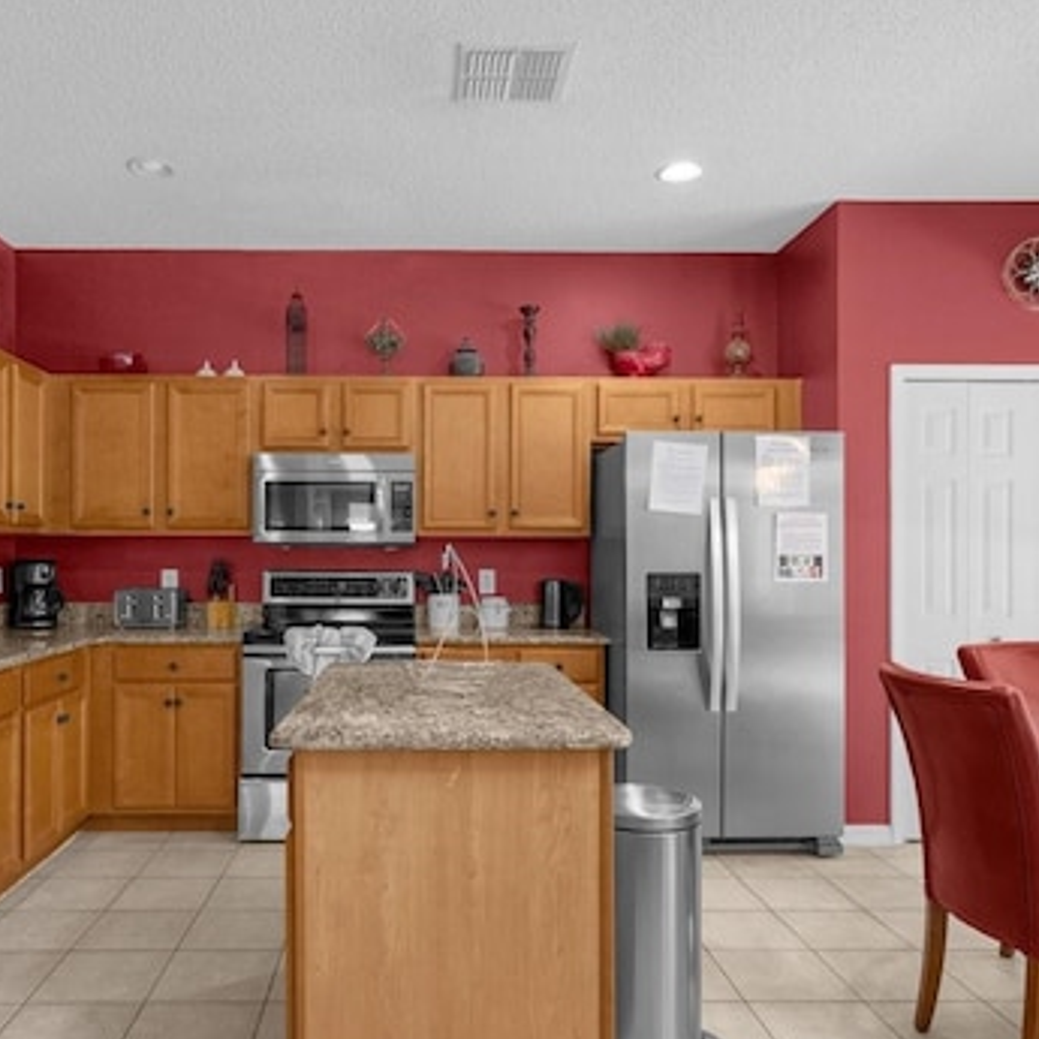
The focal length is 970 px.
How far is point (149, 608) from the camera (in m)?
4.887
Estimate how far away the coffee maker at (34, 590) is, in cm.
472.7
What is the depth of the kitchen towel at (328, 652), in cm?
318.6
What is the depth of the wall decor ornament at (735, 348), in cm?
491.0
